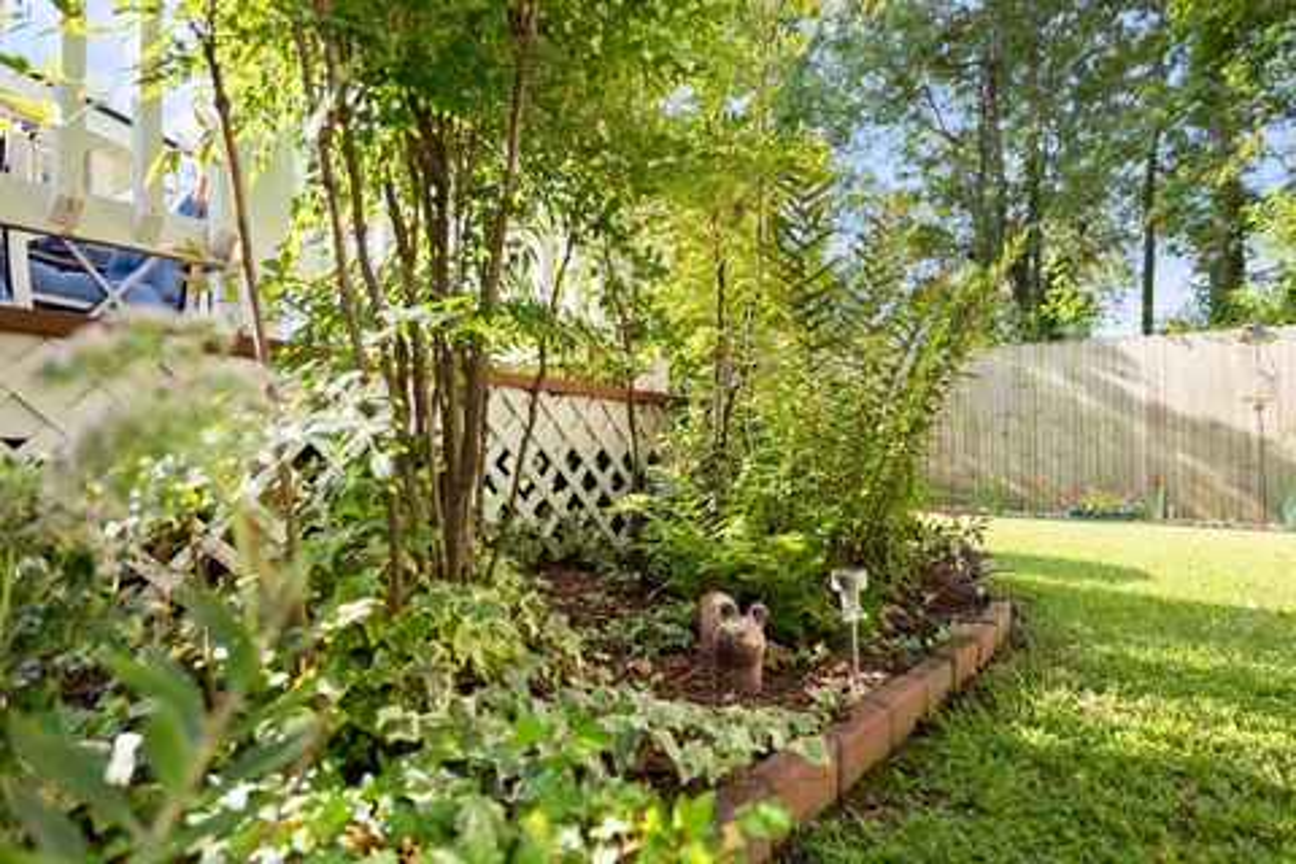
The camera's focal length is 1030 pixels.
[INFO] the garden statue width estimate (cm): 19
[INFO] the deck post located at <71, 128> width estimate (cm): 9
